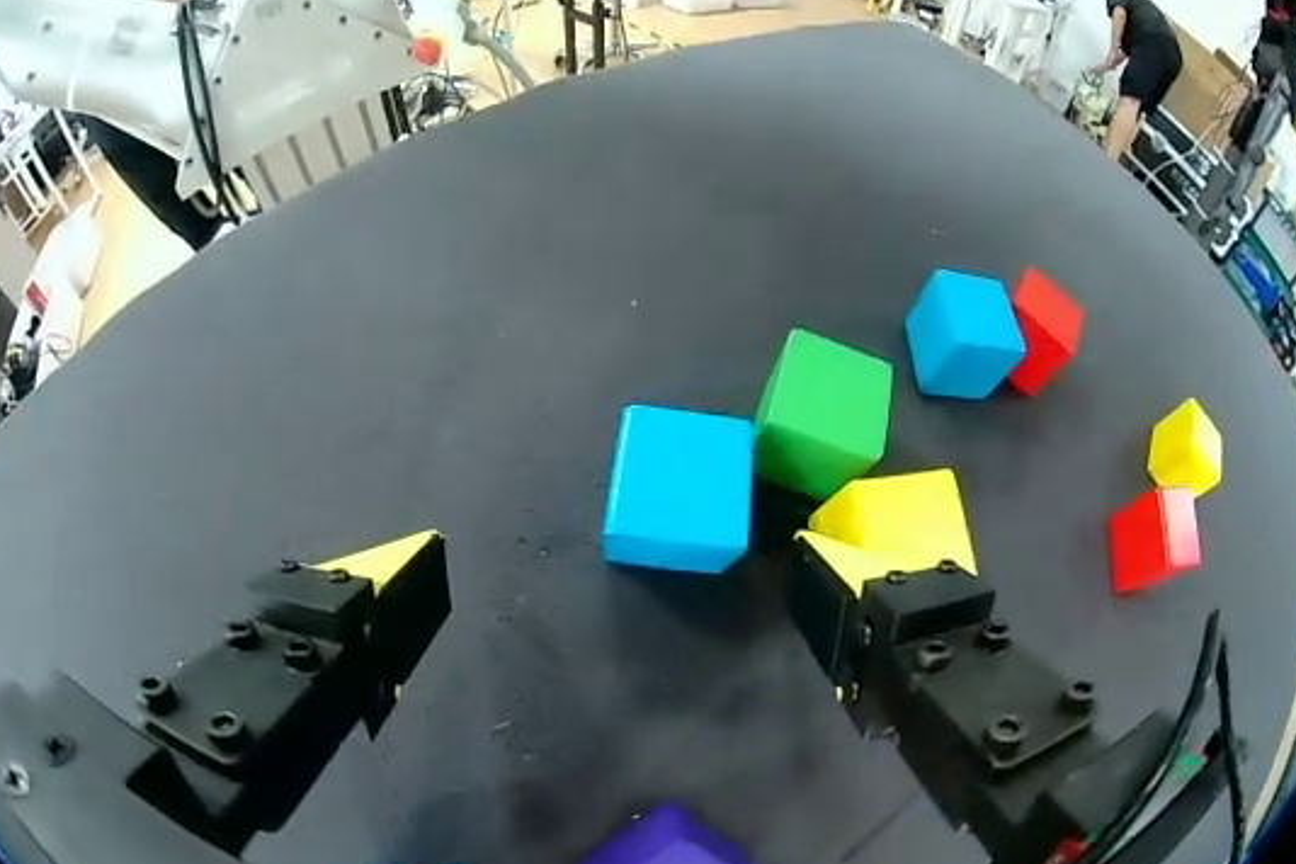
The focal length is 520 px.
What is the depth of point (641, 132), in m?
0.230
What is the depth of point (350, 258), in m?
0.179
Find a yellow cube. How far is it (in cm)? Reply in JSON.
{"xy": [894, 518], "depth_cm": 10.0}
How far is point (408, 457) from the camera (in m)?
0.135
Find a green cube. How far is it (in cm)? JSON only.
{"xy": [821, 413], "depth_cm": 11.5}
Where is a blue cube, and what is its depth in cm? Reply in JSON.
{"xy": [675, 489], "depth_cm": 10.6}
